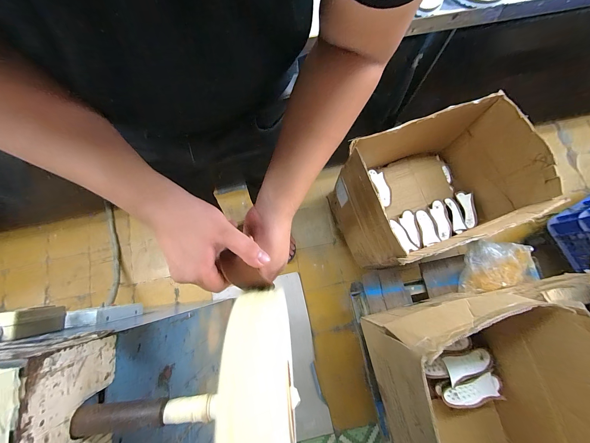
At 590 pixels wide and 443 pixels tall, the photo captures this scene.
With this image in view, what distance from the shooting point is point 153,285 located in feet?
4.164

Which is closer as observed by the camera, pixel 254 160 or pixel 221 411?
pixel 221 411

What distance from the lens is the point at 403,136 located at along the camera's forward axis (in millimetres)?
1148

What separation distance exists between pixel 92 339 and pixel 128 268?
1087 millimetres

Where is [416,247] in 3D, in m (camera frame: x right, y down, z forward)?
(0.561, 0.119, 1.158)

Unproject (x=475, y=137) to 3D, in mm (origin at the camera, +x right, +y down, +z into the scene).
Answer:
(808, -376, 1121)

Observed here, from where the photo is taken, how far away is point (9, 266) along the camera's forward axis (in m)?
1.312

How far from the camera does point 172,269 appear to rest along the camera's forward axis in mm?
307

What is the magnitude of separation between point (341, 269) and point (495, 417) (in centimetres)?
73.3

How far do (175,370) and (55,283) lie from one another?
118.1 centimetres

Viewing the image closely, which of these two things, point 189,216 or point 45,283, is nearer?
point 189,216

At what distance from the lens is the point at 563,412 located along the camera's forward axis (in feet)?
2.069

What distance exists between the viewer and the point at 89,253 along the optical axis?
4.343 ft

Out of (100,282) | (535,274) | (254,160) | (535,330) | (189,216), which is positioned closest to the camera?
(189,216)

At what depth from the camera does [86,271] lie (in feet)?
4.267

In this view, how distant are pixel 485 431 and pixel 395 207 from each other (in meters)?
0.865

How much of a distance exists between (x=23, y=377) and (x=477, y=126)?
144.7 centimetres

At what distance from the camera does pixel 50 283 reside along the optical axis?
50.70 inches

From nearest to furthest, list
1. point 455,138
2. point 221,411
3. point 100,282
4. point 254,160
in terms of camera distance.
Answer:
point 221,411 < point 254,160 < point 455,138 < point 100,282

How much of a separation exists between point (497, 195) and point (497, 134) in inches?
10.44

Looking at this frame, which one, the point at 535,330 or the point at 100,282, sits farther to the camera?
the point at 100,282

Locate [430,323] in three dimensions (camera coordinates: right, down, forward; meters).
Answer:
(0.334, 0.251, 0.615)

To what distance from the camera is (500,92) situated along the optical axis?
0.902m
